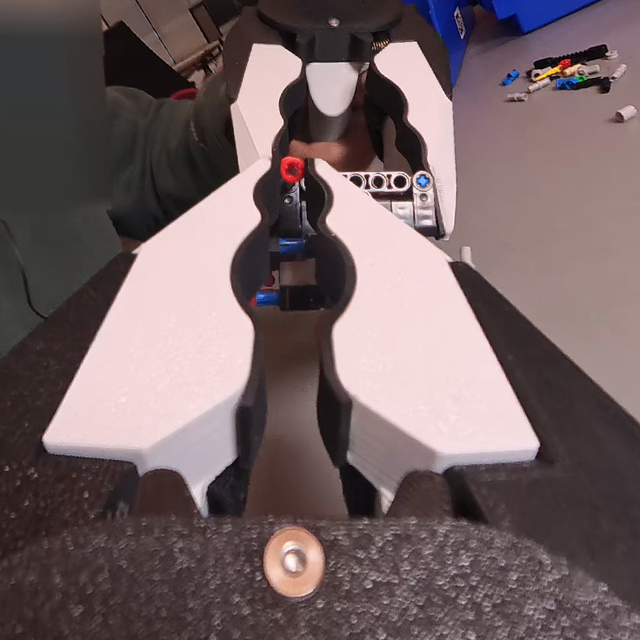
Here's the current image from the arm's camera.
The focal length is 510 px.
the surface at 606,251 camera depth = 22.3 centimeters
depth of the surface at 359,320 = 8.4 centimeters
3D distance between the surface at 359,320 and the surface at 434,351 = 1.2 centimeters
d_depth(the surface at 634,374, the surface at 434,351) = 10.0 centimeters
